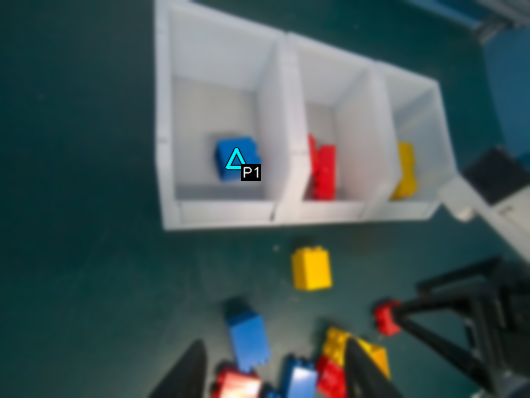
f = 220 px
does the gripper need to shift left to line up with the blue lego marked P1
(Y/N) Y
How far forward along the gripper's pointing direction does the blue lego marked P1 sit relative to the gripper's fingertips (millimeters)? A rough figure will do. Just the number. 171
